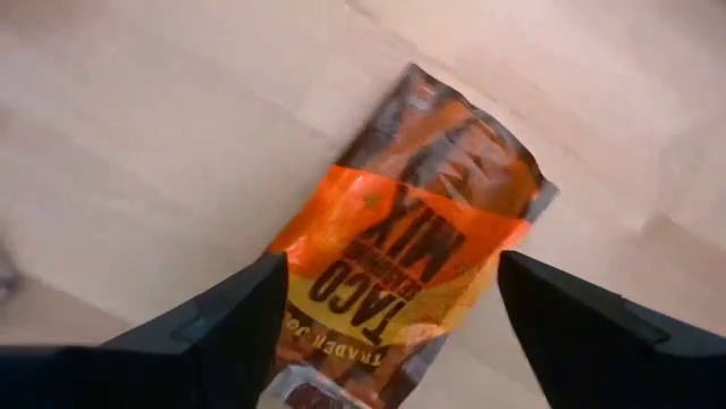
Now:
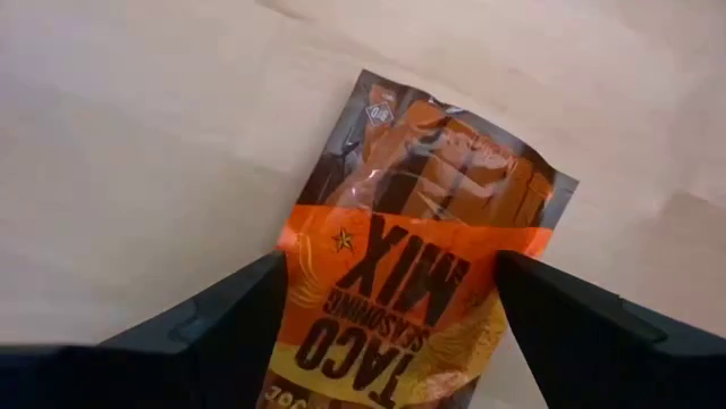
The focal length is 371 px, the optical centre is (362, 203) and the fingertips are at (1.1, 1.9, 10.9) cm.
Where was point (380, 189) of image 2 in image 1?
[409, 164]
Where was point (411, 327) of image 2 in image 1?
[408, 280]
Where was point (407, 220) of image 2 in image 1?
[425, 193]
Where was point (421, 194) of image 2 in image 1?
[441, 175]
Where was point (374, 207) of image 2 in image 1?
[401, 178]
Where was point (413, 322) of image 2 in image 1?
[411, 276]
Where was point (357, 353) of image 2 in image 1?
[360, 295]
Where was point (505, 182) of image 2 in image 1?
[506, 178]
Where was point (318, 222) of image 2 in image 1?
[351, 182]
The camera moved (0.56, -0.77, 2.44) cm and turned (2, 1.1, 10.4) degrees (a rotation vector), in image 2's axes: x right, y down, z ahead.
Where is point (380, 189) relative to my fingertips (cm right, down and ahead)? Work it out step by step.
In image 1: (409, 164)
Lens distortion: small
Corrected for the turn = (409, 164) rotated by (-2, -1.1, -10.4) degrees = (395, 170)
Disparity in y = 170 - 189 = -19 px
Pixels from centre = 170 - 203 = -33 px
Depth = (focal length * move down - pixels from centre * move ahead) / disparity = (371 * (-0.77) - (-33) * 2.44) / (-19) = (-285.67 - (-80.52)) / (-19) = -205.15 / (-19) = 10.8 cm
Right of the camera = (x - centre x) * depth / focal length = (380 - 362) * 10.8 / 371 = 0.5 cm
Down from the camera = (y - centre y) * depth / focal length = (189 - 203) * 10.8 / 371 = -0.4 cm
Offset = (right, down, depth) - fingertips = (0.5, -0.4, 10.8) - (1.1, 1.9, 10.9) = (-0.6, -2.3, -0.1) cm
Between the fingers? no
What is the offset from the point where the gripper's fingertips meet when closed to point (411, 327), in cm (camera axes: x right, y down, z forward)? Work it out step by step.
In image 1: (408, 280)
Lens distortion: small
Corrected for the turn = (408, 280) rotated by (-2, -1.1, -10.4) degrees = (416, 284)
Disparity in y = 284 - 327 = -43 px
Pixels from centre = 284 - 203 = 81 px
Depth = (focal length * move down - pixels from centre * move ahead) / disparity = (371 * (-0.77) - 81 * 2.44) / (-43) = (-285.67 - 197.64) / (-43) = -483.31 / (-43) = 11.2 cm
Right of the camera = (x - centre x) * depth / focal length = (411 - 362) * 11.2 / 371 = 1.5 cm
Down from the camera = (y - centre y) * depth / focal length = (327 - 203) * 11.2 / 371 = 3.7 cm
Offset = (right, down, depth) - fingertips = (1.5, 3.7, 11.2) - (1.1, 1.9, 10.9) = (0.4, 1.8, 0.3) cm
Between the fingers? no
